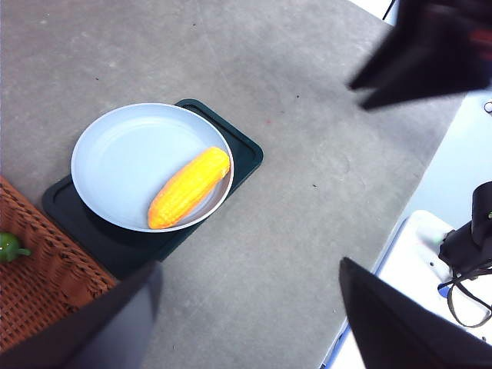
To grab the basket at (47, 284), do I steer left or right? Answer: From what I can see, left.
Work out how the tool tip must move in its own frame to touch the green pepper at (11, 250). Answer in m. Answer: It's 0.24 m left, 0.11 m down and 0.20 m forward in the gripper's frame.
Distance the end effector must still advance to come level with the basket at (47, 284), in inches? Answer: 8 in from the fingertips.
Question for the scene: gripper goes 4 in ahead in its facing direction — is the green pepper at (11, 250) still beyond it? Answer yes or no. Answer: Yes.
